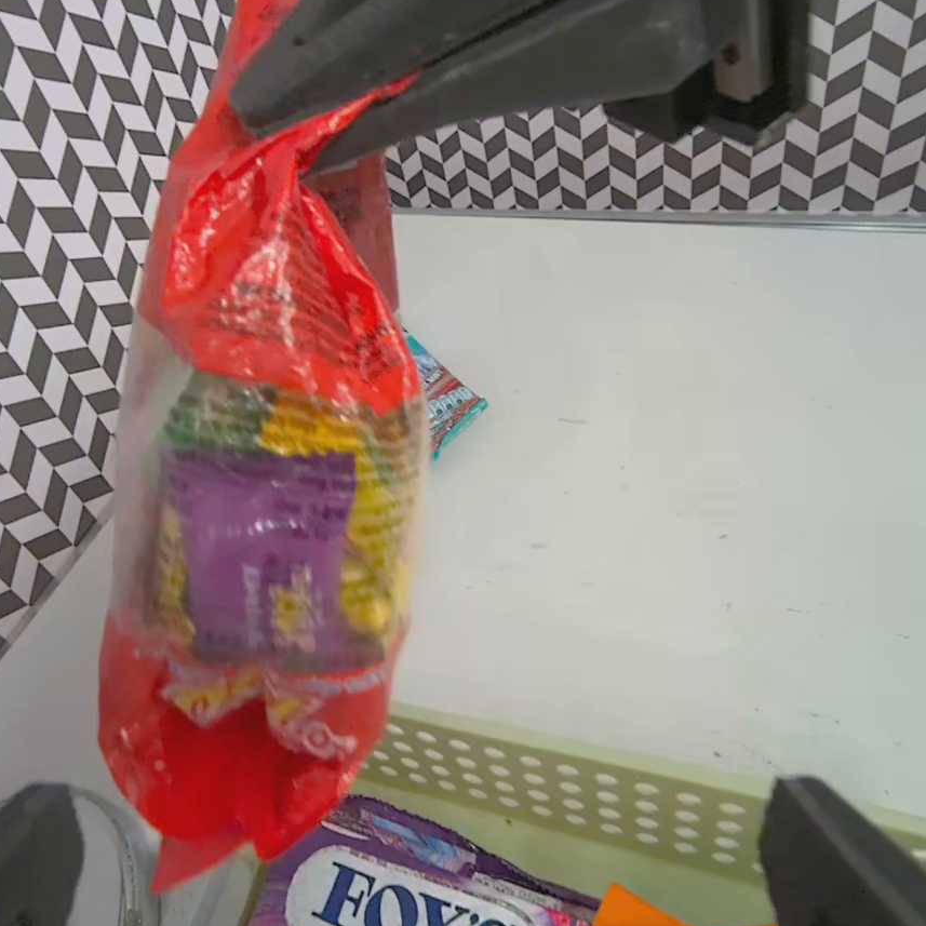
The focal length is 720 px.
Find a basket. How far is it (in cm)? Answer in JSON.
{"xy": [592, 815], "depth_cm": 29.9}
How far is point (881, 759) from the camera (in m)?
0.320
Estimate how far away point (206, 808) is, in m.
0.151
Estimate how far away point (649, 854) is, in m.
0.308
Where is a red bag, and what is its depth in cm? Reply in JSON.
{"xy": [274, 418], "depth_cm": 12.0}
